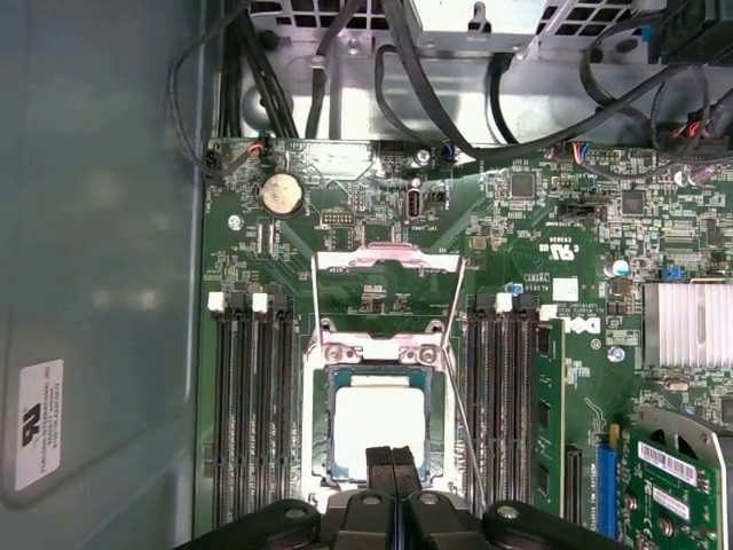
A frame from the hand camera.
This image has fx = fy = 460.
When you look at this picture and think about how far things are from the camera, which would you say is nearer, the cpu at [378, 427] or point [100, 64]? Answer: point [100, 64]
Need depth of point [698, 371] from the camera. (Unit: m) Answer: 0.230
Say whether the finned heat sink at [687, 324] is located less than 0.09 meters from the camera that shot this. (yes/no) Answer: no
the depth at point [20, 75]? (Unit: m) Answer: 0.108
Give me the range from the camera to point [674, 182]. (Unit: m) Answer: 0.235
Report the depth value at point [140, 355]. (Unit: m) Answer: 0.171
